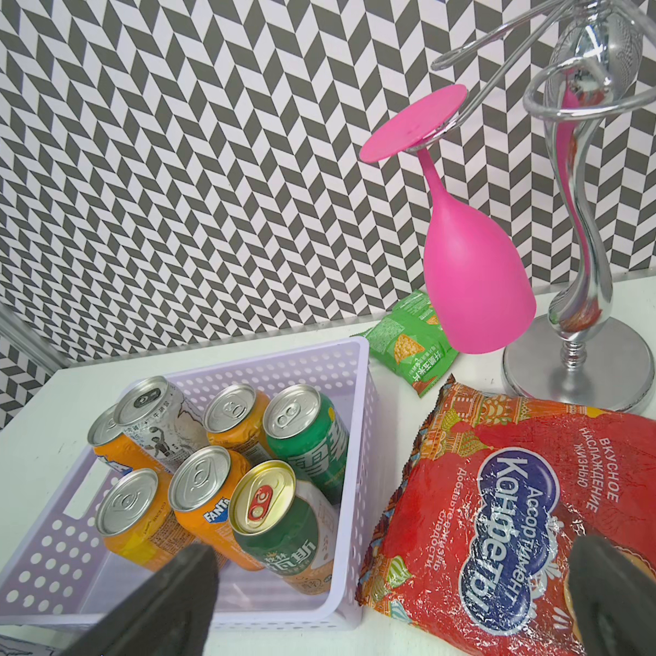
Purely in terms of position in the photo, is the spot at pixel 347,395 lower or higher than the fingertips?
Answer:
higher
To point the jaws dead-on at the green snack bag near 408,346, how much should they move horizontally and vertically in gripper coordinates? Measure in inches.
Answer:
1.7 in to the right, then 4.7 in down
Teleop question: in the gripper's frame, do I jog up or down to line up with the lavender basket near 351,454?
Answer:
down
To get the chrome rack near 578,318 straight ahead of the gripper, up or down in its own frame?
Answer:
down
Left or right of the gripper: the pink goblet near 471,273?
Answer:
right
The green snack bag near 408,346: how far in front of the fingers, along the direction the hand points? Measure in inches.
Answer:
13.7 in
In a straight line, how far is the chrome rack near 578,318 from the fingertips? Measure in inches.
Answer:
12.3 in
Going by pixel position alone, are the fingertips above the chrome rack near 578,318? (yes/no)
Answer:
no
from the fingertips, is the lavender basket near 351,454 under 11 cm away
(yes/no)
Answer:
no
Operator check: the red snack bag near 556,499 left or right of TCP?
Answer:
right
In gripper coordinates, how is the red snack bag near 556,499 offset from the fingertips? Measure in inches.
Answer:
5.4 in to the right, then 5.2 in down, then 5.4 in forward
